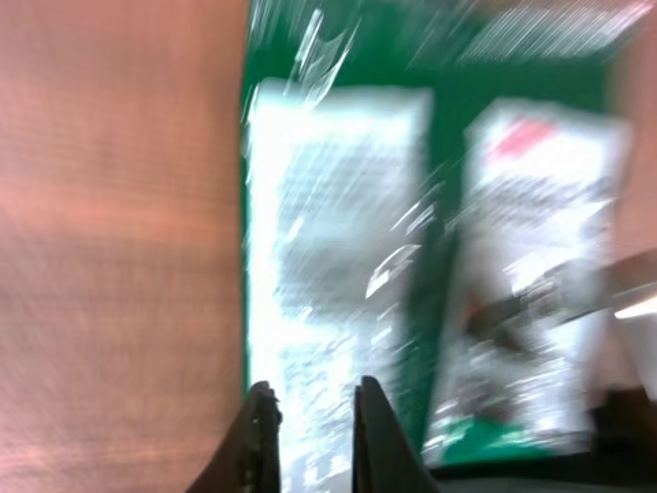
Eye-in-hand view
Camera-to-point x=282, y=148 range?
13.9 centimeters
Point x=605, y=34 or point x=248, y=296: which one is nearer the camera?
point x=248, y=296
Point x=601, y=366 — depth?
19.8 centimeters
Determine whether point x=182, y=169 or point x=576, y=111 is closer to the camera.
point x=182, y=169
